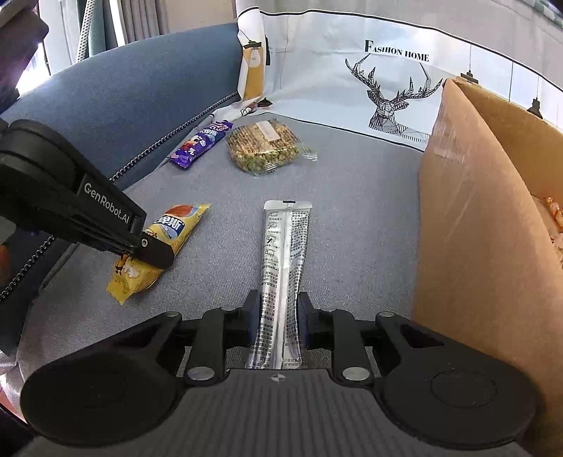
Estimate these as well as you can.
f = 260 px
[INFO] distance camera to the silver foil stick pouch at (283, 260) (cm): 16.6
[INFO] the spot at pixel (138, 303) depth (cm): 17.8
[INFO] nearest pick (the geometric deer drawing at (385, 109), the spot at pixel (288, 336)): spot at pixel (288, 336)
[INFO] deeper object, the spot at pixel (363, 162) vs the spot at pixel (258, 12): spot at pixel (258, 12)
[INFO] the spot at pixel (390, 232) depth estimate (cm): 22.9
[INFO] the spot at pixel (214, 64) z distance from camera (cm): 34.5
